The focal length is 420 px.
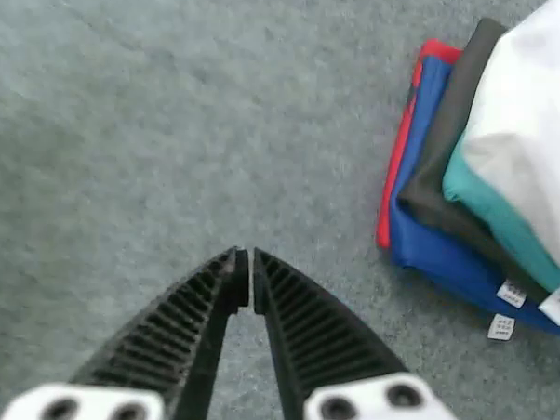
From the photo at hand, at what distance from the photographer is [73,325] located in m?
0.246

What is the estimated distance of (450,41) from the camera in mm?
302

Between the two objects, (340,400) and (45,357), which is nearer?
(340,400)

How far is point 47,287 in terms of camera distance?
247 mm

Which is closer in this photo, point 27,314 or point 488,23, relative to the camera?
point 27,314

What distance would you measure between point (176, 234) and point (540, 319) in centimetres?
21.7

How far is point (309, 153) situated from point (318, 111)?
3.0 cm

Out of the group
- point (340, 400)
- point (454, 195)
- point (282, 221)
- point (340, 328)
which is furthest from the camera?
point (282, 221)

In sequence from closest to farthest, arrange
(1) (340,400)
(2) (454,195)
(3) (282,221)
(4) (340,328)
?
(1) (340,400) < (4) (340,328) < (2) (454,195) < (3) (282,221)

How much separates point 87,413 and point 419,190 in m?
0.202

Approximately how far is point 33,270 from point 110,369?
19.8 cm

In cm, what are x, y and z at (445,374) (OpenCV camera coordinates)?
(10.4, 10.4, 27.0)

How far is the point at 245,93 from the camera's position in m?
0.279

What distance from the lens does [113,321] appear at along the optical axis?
249mm

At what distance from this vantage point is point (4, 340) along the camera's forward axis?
0.789 ft

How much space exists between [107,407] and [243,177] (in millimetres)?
206

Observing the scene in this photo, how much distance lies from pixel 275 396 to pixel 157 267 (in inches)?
4.15

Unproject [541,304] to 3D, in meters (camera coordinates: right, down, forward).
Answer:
(0.142, 0.051, 0.233)

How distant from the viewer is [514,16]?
311mm

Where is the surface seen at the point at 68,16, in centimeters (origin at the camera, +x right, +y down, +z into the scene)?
(-13.7, -12.6, 27.1)

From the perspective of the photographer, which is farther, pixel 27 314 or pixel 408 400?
pixel 27 314

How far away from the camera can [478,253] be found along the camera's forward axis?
0.781 ft

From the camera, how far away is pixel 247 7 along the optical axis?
28.7 centimetres
